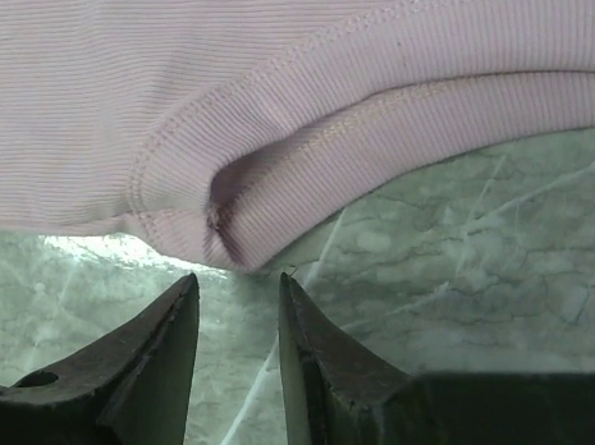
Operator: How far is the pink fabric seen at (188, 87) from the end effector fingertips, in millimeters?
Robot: Approximately 67 mm.
